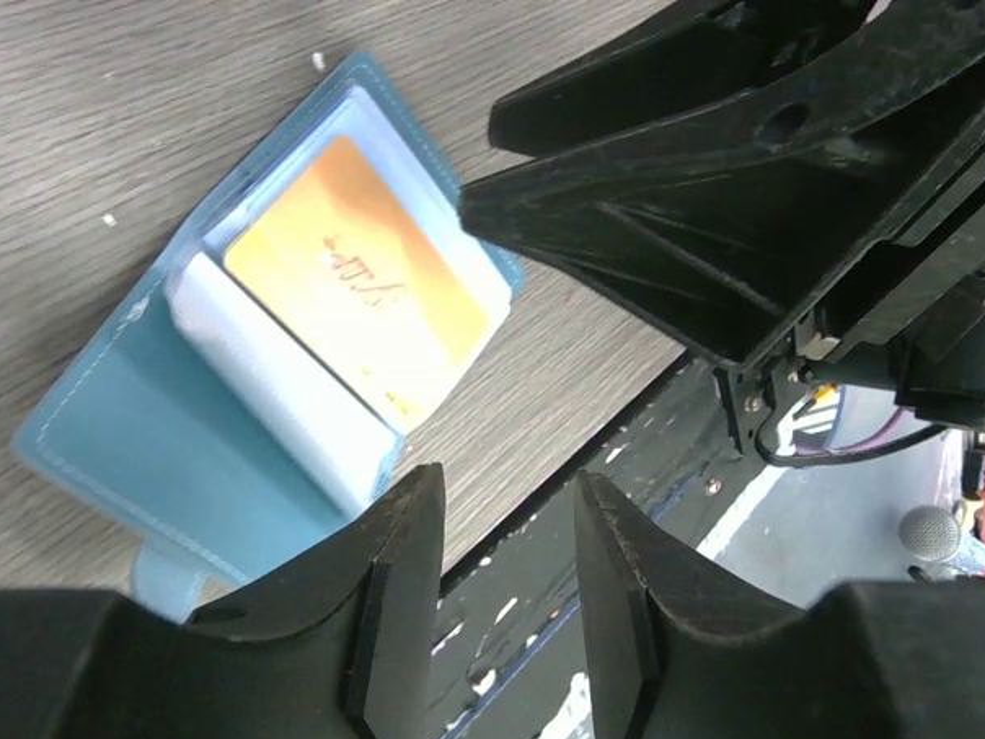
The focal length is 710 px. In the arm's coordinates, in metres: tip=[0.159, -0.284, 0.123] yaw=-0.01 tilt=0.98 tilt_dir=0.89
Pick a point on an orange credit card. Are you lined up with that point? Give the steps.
Orange credit card: at (333, 260)
Where the gripper would land if lowered straight down: (295, 415)
Gap right in the image ≈ 0.014 m
Gap up in the image ≈ 0.047 m
Image right, in the arm's axes = (cos(yaw), sin(yaw)) = (cos(-0.01), sin(-0.01)) = (1.000, -0.010)
Image up, in the arm's axes = (-sin(yaw), cos(yaw)) = (0.010, 1.000)
Move = gap right * image right + gap up * image up = 0.014 * (1.000, -0.010) + 0.047 * (0.010, 1.000) = (0.014, 0.047) m
Target = tip + move = (0.159, -0.284) + (0.014, 0.047) = (0.173, -0.237) m
Length of the move = sqrt(0.014^2 + 0.047^2) = 0.049 m
Lined up (within 0.02 m)? 0.049 >= 0.02, so no
